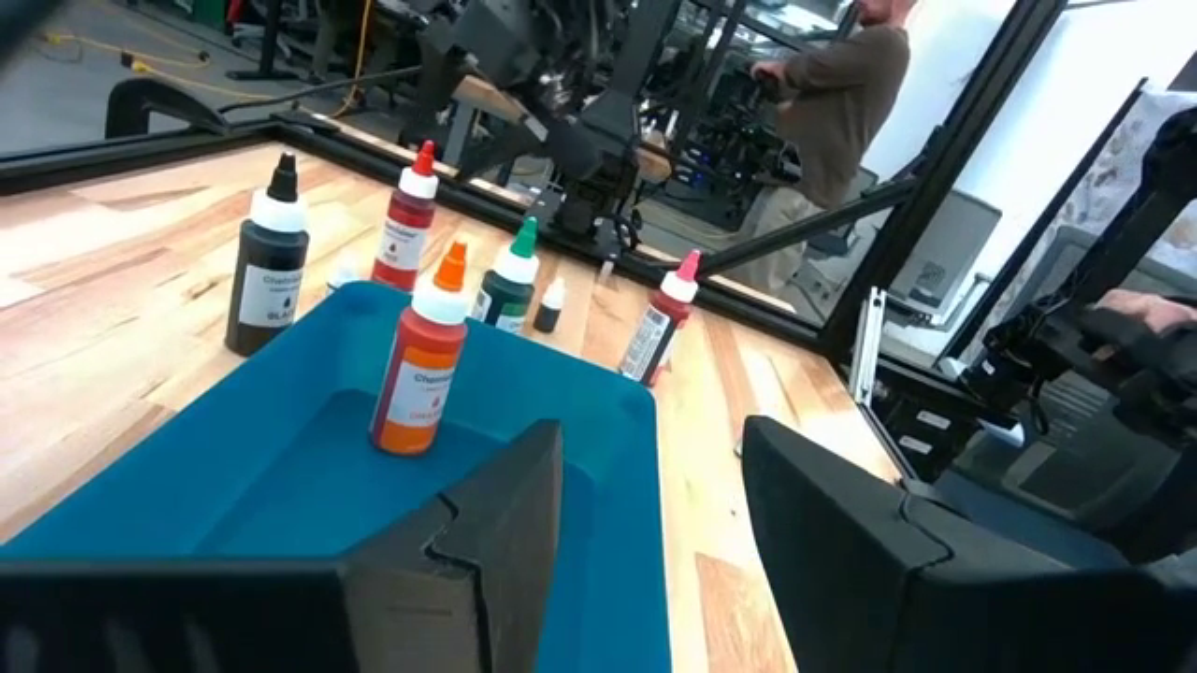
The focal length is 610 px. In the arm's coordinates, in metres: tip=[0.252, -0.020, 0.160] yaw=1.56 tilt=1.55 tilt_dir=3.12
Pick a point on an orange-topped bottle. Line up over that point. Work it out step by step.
Orange-topped bottle: pixel (431, 337)
Where the gripper would land: below the image
Error right in the image ≈ -0.069 m
Error up in the image ≈ 0.182 m
Image right, in the arm's axes = (cos(yaw), sin(yaw)) = (cos(1.56), sin(1.56)) = (0.011, 1.000)
Image up, in the arm's axes = (-sin(yaw), cos(yaw)) = (-1.000, 0.011)
Move = error right × image right + error up × image up = -0.069 × (0.011, 1.000) + 0.182 × (-1.000, 0.011) = (-0.183, -0.067) m
Goal = tip + move = (0.252, -0.020) + (-0.183, -0.067) = (0.069, -0.087) m
Distance to move = √((-0.183)² + (-0.067)²) = 0.195 m
Already lined up (within 0.02 m)? 0.195 ≥ 0.02, so no
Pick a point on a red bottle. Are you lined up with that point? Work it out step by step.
Red bottle: pixel (414, 199)
Where the gripper would land: below the image
Error right in the image ≈ -0.138 m
Error up in the image ≈ 0.364 m
Image right, in the arm's axes = (cos(yaw), sin(yaw)) = (cos(1.56), sin(1.56)) = (0.011, 1.000)
Image up, in the arm's axes = (-sin(yaw), cos(yaw)) = (-1.000, 0.011)
Move = error right × image right + error up × image up = -0.138 × (0.011, 1.000) + 0.364 × (-1.000, 0.011) = (-0.366, -0.134) m
Goal = tip + move = (0.252, -0.020) + (-0.366, -0.134) = (-0.114, -0.154) m
Distance to move = √((-0.366)² + (-0.134)²) = 0.390 m
Lined up (within 0.02 m)? 0.390 ≥ 0.02, so no
